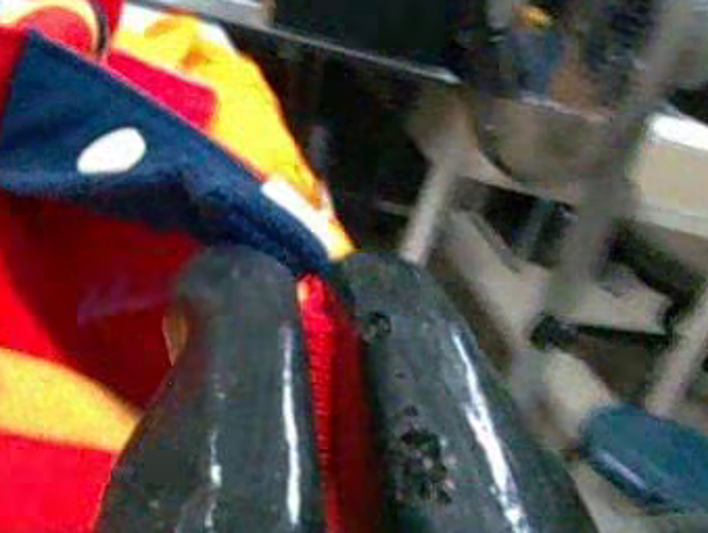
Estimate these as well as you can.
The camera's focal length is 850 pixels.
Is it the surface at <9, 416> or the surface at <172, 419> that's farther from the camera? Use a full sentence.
Between the surface at <9, 416> and the surface at <172, 419>, the more distant from the lens is the surface at <9, 416>.
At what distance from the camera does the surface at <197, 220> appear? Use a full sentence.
Relative to the camera, the surface at <197, 220> sits at a depth of 11.0 cm.
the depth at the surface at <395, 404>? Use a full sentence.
The distance between the lens and the surface at <395, 404> is 7.0 cm.
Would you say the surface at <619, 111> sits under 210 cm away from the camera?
Yep
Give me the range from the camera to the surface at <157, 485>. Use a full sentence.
The photo places the surface at <157, 485> at a depth of 6.1 cm.
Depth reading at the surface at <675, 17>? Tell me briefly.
The surface at <675, 17> sits 85.8 cm from the camera.
